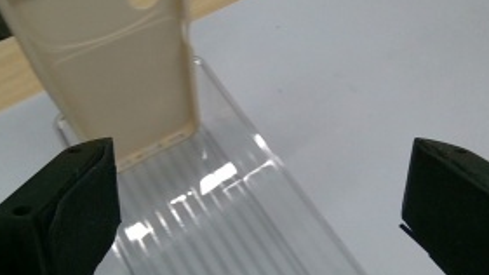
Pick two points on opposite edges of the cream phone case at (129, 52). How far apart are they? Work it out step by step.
True span ≈ 8.9 cm
Opposite edges: (30, 61), (189, 48)
Apparent span = √((189 - 30)² + (61 - 48)²) = 160 px
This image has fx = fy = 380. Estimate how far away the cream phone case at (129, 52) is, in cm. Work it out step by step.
Depth = focal length × true span / apparent span = 380 × 8.9 / 160 = 21.1 cm
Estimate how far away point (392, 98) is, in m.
0.325
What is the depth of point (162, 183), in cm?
27.7
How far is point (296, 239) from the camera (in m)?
0.264
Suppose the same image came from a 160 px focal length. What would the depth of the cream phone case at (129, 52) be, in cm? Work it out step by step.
Depth = focal length × true span / apparent span = 160 × 8.9 / 160 = 8.9 cm
